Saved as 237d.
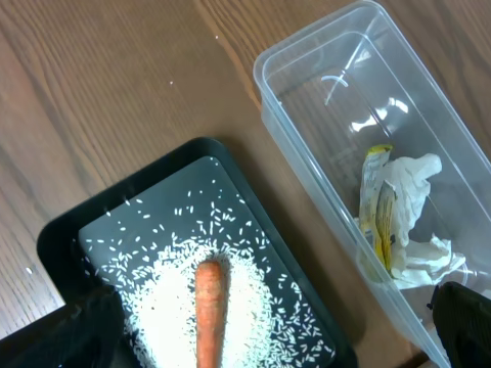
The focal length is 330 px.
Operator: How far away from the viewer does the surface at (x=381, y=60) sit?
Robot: 31.1 cm
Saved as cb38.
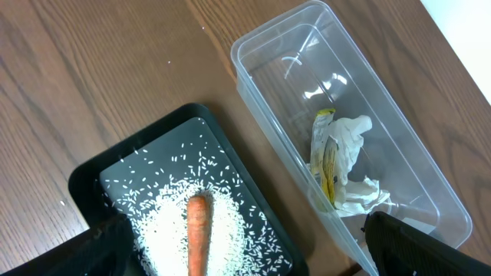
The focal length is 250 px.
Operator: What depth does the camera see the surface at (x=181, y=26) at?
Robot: 36.6 cm
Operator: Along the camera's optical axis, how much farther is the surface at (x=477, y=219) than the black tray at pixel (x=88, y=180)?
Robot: 7.0 cm
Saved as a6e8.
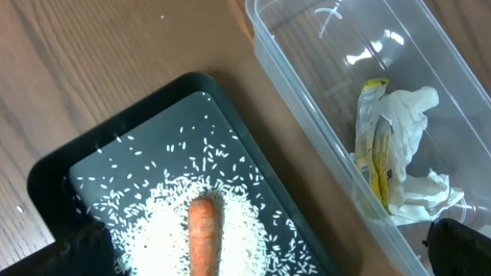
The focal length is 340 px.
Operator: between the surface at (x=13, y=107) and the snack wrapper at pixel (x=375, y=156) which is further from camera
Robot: The surface at (x=13, y=107)
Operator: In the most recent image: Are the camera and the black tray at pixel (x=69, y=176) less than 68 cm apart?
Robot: Yes
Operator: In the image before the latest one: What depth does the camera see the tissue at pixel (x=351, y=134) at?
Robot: 32.5 cm
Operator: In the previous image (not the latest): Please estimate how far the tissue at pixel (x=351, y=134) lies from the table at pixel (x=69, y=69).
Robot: 39.1 cm
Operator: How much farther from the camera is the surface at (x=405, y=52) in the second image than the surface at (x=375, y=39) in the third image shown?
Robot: 6.2 cm
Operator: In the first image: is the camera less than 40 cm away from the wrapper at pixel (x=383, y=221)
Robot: Yes
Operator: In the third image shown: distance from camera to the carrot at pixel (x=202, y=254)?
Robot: 32.3 cm
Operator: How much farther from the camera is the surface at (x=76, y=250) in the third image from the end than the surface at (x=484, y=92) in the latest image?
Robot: 7.1 cm
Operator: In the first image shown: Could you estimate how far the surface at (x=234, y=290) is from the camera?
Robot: 33.7 cm
